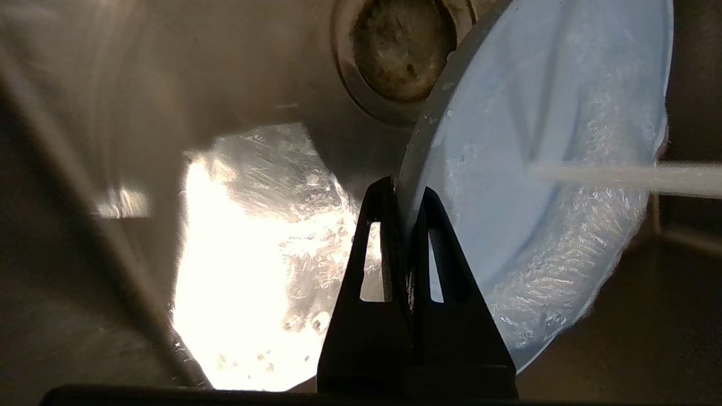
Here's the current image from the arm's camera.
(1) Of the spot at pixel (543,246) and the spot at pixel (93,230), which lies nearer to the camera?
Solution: The spot at pixel (543,246).
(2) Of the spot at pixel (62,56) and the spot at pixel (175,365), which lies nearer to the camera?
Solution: The spot at pixel (62,56).
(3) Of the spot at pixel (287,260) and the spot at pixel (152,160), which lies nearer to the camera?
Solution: The spot at pixel (152,160).
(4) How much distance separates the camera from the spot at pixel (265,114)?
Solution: 0.252 meters.
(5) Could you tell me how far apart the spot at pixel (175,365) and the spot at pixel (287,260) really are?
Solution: 0.105 meters.
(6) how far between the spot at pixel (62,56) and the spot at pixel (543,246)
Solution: 0.271 meters.
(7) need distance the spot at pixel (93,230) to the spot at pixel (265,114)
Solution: 0.128 meters.
